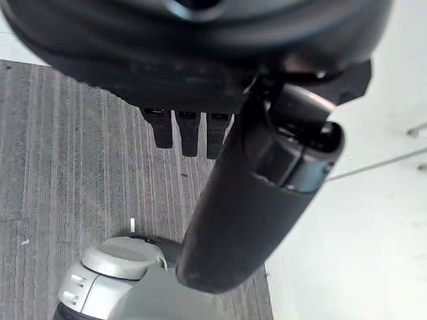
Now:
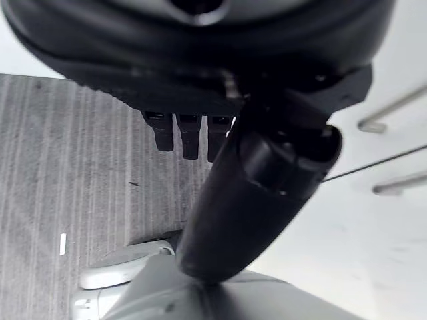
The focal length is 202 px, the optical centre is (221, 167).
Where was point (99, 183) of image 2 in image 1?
[156, 174]
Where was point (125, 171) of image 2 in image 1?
[176, 164]
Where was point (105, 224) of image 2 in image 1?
[165, 210]
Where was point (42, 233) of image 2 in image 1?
[113, 219]
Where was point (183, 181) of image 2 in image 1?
hidden
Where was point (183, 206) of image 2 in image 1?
hidden
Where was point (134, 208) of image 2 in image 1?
[187, 196]
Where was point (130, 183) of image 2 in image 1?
[181, 174]
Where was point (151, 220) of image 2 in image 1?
hidden
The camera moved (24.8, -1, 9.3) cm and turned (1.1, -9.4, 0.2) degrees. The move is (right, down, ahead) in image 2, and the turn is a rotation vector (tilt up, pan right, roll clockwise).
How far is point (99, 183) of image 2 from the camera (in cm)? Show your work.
In image 1: (156, 174)
Lens distortion: small
Corrected for the turn = (156, 174) rotated by (-1.1, 9.4, -0.2) degrees = (191, 178)
Disparity in x = 191 - 99 = 92 px
Pixels from centre = 191 - 221 = -30 px
Depth = (focal length · move right - pixels from centre · move ahead) / disparity = (202 · 24.8 - (-30) · 9.3) / 92 = (5009.6 - (-279)) / 92 = 5288.6 / 92 = 57.5 cm
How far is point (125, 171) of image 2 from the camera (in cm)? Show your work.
In image 1: (176, 164)
Lens distortion: small
Corrected for the turn = (176, 164) rotated by (-1.1, 9.4, -0.2) degrees = (210, 168)
Disparity in x = 210 - 125 = 85 px
Pixels from centre = 210 - 221 = -11 px
Depth = (focal length · move right - pixels from centre · move ahead) / disparity = (202 · 24.8 - (-11) · 9.3) / 85 = (5009.6 - (-102.3)) / 85 = 5111.9 / 85 = 60.1 cm
